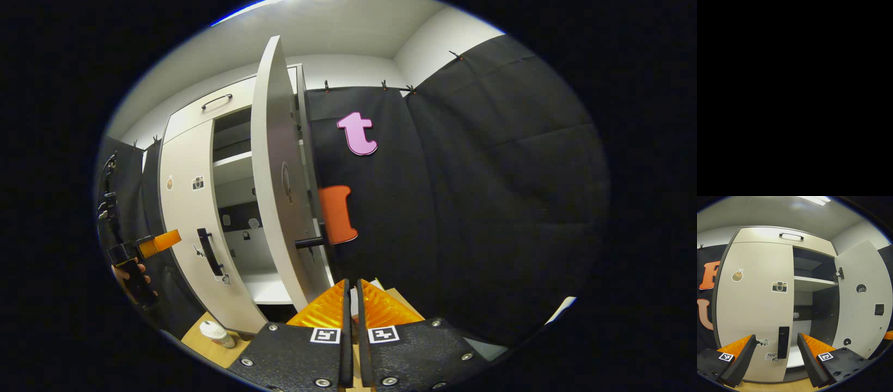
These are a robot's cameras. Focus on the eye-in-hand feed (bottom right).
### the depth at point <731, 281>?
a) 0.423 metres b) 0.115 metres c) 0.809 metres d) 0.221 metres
d) 0.221 metres

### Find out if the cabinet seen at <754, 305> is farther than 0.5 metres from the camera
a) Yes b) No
b) No

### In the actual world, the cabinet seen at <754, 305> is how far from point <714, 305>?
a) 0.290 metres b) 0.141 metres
b) 0.141 metres

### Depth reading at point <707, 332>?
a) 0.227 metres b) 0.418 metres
b) 0.418 metres

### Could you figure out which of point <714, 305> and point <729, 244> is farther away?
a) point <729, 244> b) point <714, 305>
a) point <729, 244>

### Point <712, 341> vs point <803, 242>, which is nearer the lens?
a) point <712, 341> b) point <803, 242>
b) point <803, 242>

